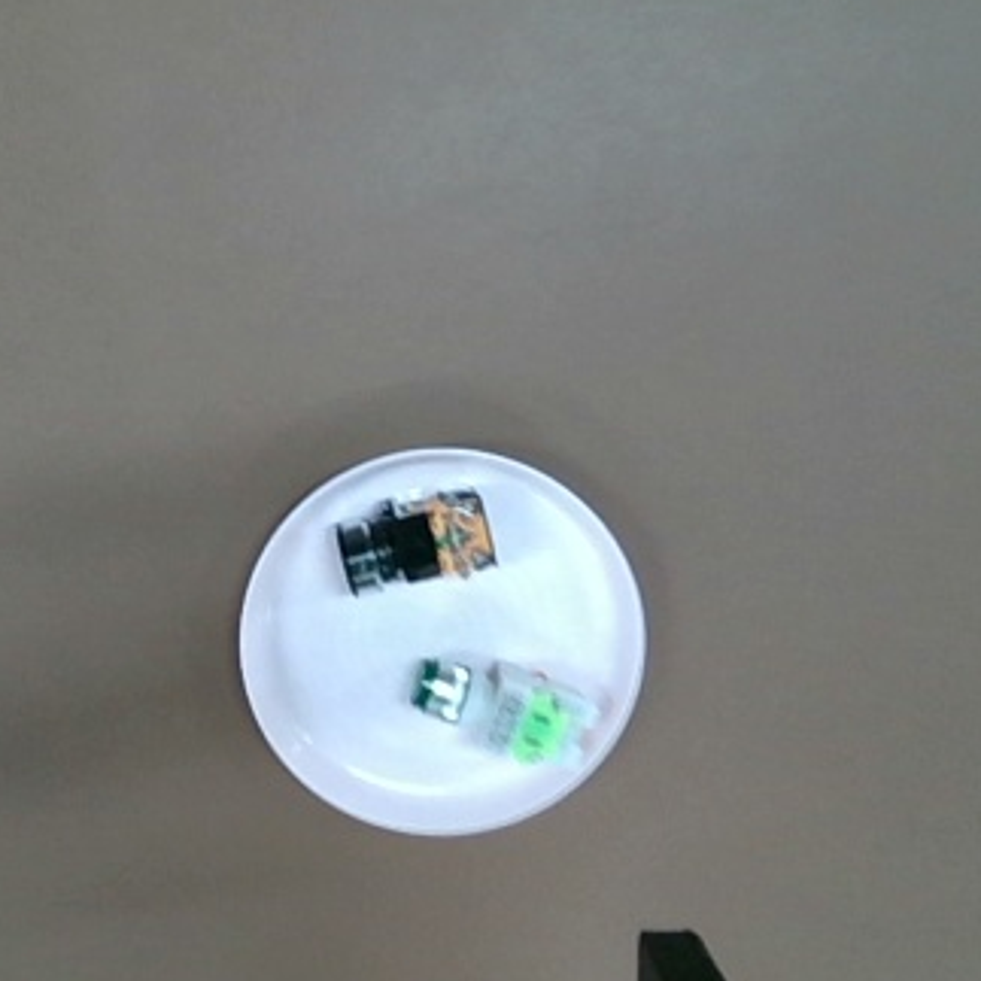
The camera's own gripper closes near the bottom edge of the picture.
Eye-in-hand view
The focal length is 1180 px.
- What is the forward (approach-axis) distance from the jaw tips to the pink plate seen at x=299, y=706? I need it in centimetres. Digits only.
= 38.5
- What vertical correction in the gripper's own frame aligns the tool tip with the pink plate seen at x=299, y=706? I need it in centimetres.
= down 6.9
